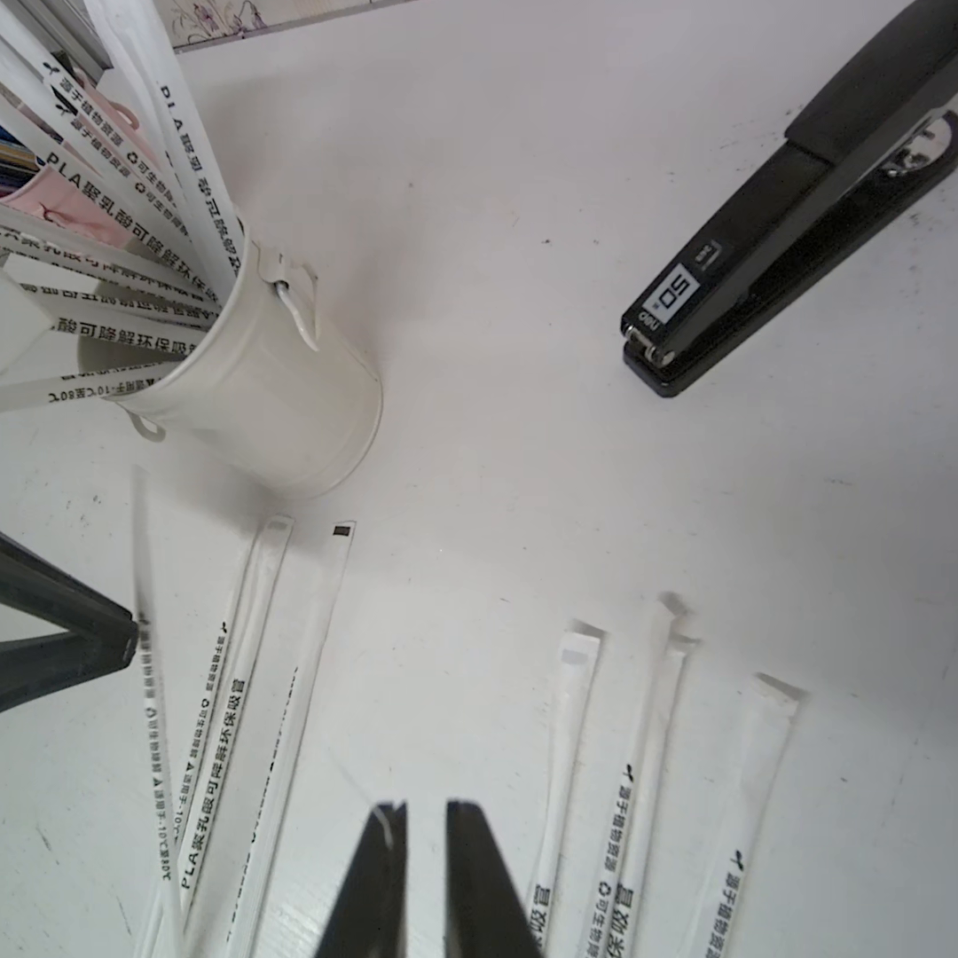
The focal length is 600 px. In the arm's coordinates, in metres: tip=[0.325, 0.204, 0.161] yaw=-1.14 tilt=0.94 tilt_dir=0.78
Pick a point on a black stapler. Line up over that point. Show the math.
Black stapler: pixel (876, 138)
Going straight down, the gripper lands at: (590, 795)
Gap right in the picture: about 0.127 m
Gap up in the picture: about 0.199 m
Picture right, in the arm's axes = (cos(yaw), sin(yaw)) = (cos(-1.14), sin(-1.14)) = (0.418, -0.909)
Picture up, in the arm's axes = (-sin(yaw), cos(yaw)) = (0.909, 0.418)
Move = gap right * picture right + gap up * picture up = 0.127 * (0.418, -0.909) + 0.199 * (0.909, 0.418) = (0.234, -0.032) m
Goal = tip + move = (0.325, 0.204) + (0.234, -0.032) = (0.559, 0.172) m
Length of the move = sqrt(0.234^2 + (-0.032)^2) = 0.236 m
Lined up already (within 0.02 m)? 0.236 >= 0.02, so no
